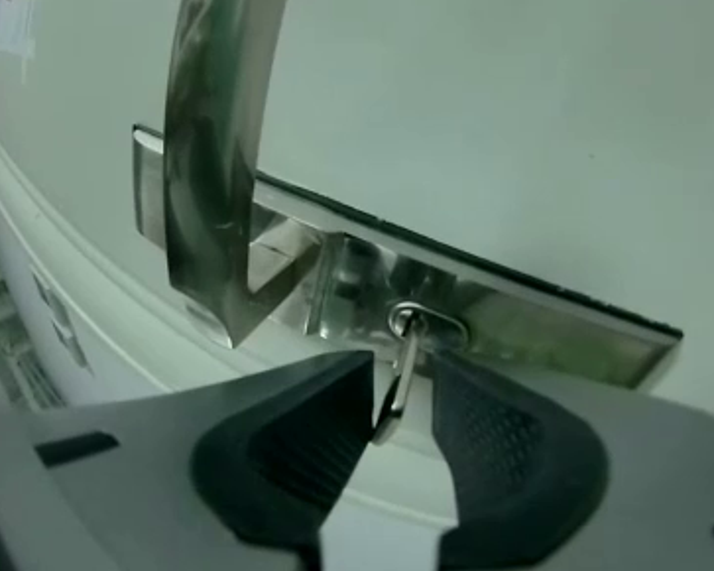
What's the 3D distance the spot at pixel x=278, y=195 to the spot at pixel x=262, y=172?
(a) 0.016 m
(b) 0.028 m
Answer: a
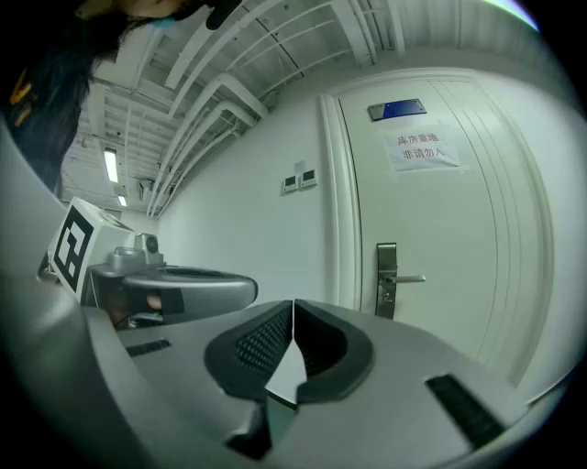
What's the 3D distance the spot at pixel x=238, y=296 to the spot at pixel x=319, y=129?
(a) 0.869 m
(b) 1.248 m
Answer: a
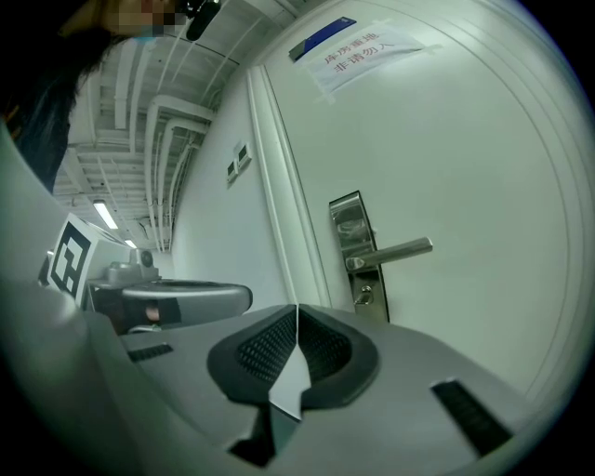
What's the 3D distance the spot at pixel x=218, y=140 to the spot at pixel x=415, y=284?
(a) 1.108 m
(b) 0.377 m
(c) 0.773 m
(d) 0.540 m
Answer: a
